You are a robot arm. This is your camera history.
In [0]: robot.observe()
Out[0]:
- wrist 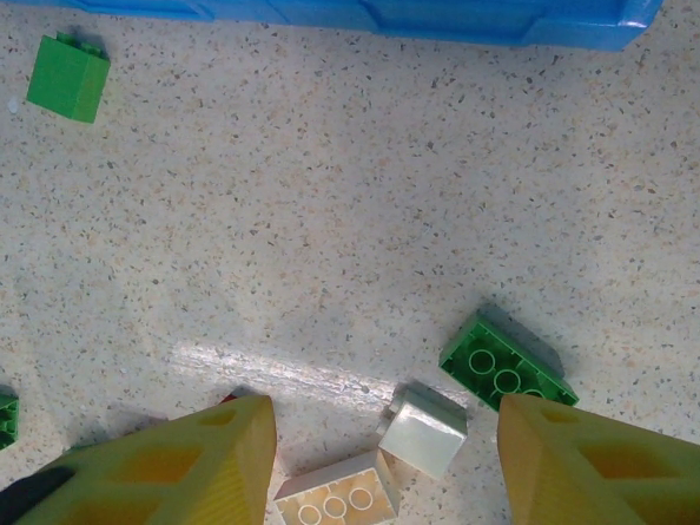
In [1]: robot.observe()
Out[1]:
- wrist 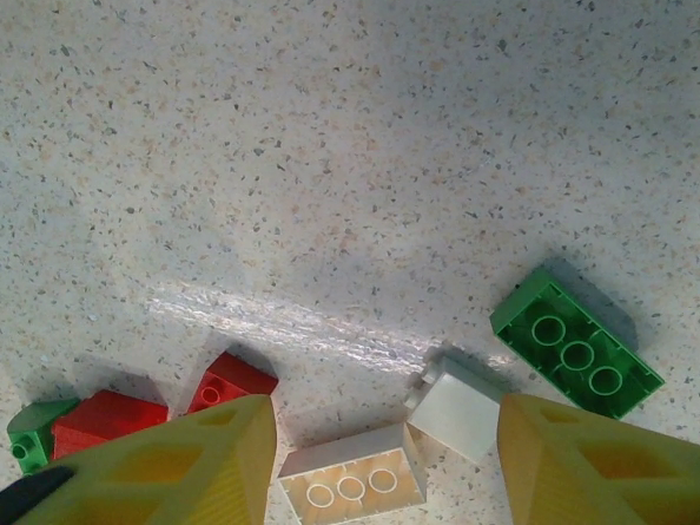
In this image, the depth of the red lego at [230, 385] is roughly 8 inches.
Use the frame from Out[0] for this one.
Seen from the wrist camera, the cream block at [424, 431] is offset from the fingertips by 1 inch to the right.
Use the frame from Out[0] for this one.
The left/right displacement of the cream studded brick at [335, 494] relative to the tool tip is 1 inch to the left.
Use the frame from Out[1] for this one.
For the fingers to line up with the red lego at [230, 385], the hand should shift 3 inches to the left.
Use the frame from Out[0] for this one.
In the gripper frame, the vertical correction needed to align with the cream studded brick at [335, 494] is 6 inches down.
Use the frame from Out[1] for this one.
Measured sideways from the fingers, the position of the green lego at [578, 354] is 3 inches to the right.
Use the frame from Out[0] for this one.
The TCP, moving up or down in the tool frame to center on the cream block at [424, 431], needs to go 5 inches down.
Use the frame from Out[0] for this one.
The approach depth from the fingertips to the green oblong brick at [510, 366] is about 4 inches.
